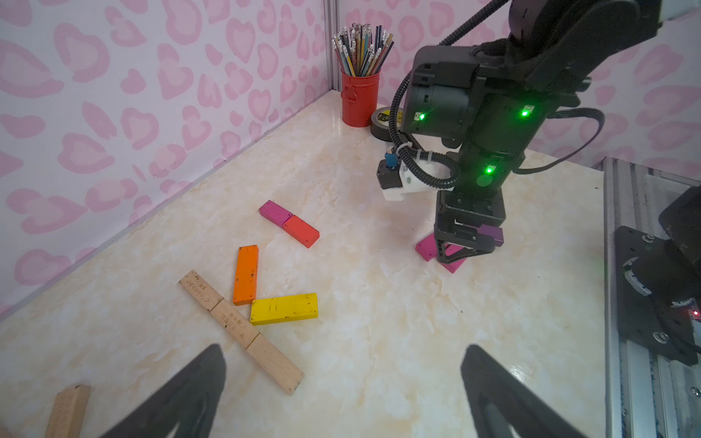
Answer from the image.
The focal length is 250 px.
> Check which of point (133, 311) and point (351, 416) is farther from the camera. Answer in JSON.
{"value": "point (133, 311)"}
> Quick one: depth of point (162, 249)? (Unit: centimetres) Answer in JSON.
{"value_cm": 42.0}
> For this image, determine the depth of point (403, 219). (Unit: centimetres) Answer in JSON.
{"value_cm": 44.7}
